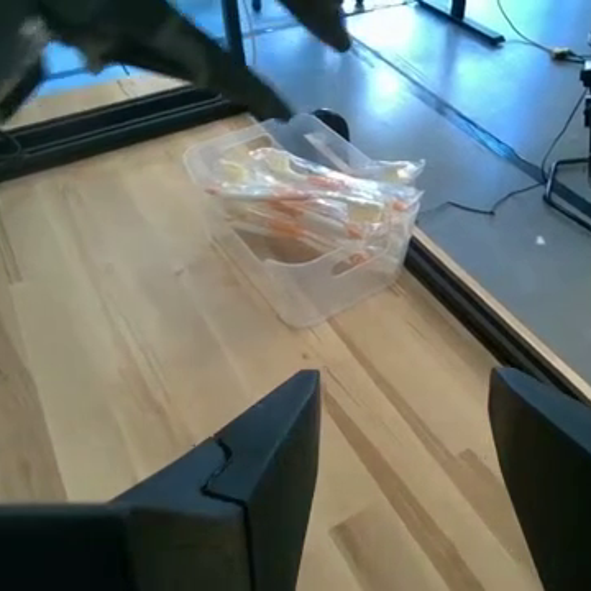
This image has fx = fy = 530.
The distance separating the white bin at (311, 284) from the fingertips is 0.31 metres.
